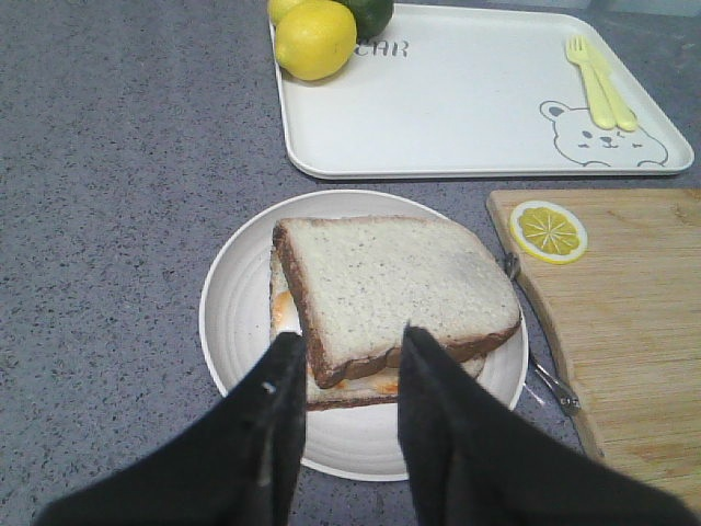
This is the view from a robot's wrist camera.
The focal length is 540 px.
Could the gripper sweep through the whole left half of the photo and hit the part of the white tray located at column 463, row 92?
no
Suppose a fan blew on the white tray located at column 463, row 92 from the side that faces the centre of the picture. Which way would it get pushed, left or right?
right
